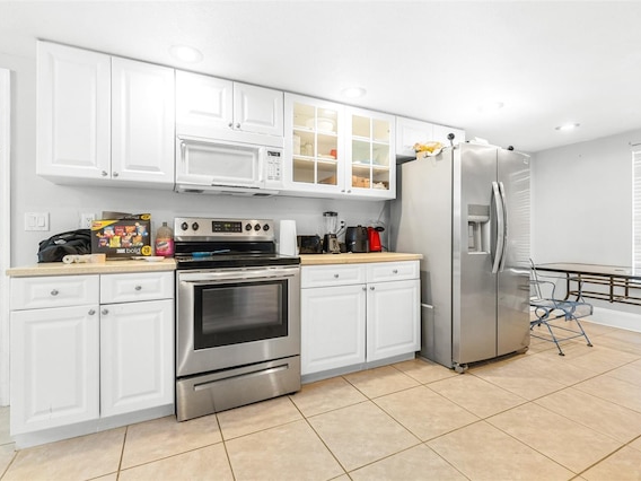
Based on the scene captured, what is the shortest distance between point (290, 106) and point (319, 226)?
1.12 m

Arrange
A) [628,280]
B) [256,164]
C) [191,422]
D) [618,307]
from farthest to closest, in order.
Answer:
[618,307] → [628,280] → [256,164] → [191,422]

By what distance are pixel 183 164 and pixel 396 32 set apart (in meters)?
1.64

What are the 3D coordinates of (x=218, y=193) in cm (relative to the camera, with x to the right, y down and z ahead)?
(-86, -39, 259)

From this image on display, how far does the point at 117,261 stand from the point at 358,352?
1867mm

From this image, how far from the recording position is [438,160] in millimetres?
2768

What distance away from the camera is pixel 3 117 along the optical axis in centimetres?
203

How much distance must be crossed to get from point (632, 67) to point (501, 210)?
1303mm

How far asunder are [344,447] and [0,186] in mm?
2718

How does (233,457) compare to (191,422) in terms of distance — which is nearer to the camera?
(233,457)

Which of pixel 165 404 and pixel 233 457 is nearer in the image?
pixel 233 457

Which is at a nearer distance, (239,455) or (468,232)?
(239,455)

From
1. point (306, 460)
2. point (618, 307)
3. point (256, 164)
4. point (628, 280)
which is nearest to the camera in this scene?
point (306, 460)

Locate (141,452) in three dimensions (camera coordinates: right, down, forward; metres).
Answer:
(-0.93, 1.10, 1.60)

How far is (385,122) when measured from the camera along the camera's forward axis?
10.1ft

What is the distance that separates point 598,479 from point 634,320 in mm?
3305

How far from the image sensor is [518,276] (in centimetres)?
292

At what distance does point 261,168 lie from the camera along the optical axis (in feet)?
8.02

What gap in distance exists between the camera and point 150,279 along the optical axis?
183 centimetres

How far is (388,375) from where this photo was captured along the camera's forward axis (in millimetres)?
2538

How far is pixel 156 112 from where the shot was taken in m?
2.15

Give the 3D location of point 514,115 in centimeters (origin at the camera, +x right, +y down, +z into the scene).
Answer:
(198, -128, 324)

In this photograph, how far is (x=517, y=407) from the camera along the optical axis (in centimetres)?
207
